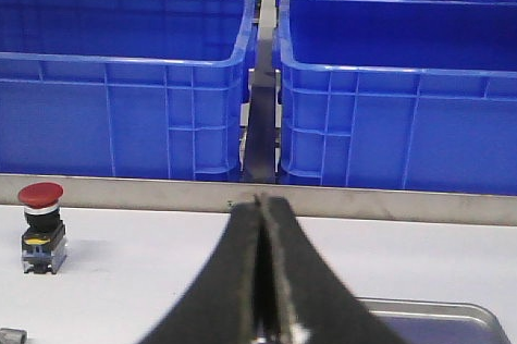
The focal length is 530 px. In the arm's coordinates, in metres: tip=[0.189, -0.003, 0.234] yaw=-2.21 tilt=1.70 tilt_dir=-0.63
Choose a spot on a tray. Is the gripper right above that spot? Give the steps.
Tray: at (462, 335)
Going straight down, the gripper lands: below the picture
Offset right in the picture ≈ 0.155 m
Offset up in the picture ≈ 0.261 m
Picture right, in the arm's axes = (cos(yaw), sin(yaw)) = (cos(-2.21), sin(-2.21)) = (-0.597, -0.803)
Picture up, in the arm's axes = (-sin(yaw), cos(yaw)) = (0.803, -0.597)
Move = offset right · picture right + offset up · picture up = 0.155 · (-0.597, -0.803) + 0.261 · (0.803, -0.597) = (0.117, -0.280) m
New position = tip + move = (0.189, -0.003) + (0.117, -0.280) = (0.306, -0.283) m
Length of the move = √(0.117² + (-0.280)²) = 0.303 m
Lined up (within 0.02 m)? 0.303 ≥ 0.02, so no
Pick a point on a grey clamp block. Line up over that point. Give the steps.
Grey clamp block: at (4, 341)
Going straight down, the gripper lands: below the picture
Offset right in the picture ≈ -0.184 m
Offset up in the picture ≈ 0.231 m
Picture right, in the arm's axes = (cos(yaw), sin(yaw)) = (cos(-2.21), sin(-2.21)) = (-0.597, -0.803)
Picture up, in the arm's axes = (-sin(yaw), cos(yaw)) = (0.803, -0.597)
Move = offset right · picture right + offset up · picture up = -0.184 · (-0.597, -0.803) + 0.231 · (0.803, -0.597) = (0.295, 0.010) m
New position = tip + move = (0.189, -0.003) + (0.295, 0.010) = (0.484, 0.007) m
Length of the move = √(0.295² + 0.010²) = 0.295 m
Lined up before the move (within 0.02 m)? 0.295 ≥ 0.02, so no
